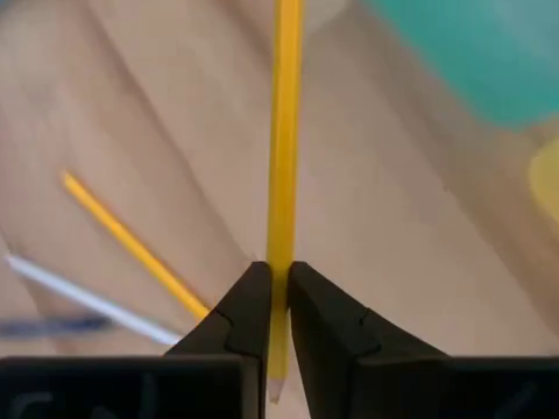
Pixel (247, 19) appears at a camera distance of 9in.
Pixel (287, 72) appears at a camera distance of 4in.
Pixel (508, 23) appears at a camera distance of 8in.
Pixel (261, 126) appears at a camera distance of 9in.
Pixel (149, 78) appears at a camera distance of 9in.
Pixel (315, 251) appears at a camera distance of 8in.
